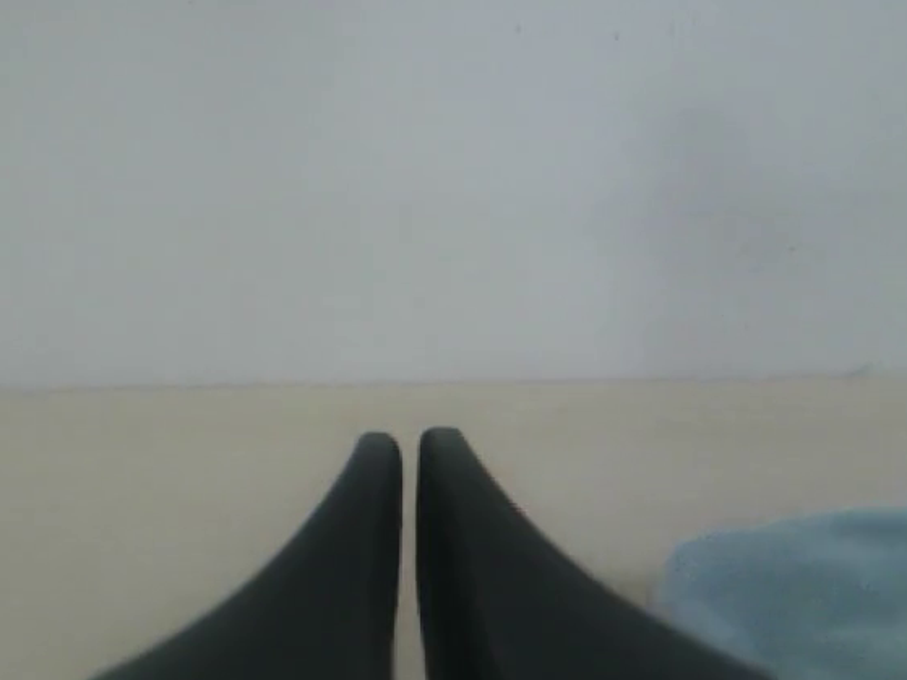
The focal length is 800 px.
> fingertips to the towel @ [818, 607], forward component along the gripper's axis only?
22.0 cm from the fingertips.
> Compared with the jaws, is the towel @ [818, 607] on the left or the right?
I'm going with right.
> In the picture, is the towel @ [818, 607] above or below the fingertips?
The towel @ [818, 607] appears below the fingertips in the picture.
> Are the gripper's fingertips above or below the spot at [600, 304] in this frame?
In the frame, the gripper's fingertips are below the spot at [600, 304].
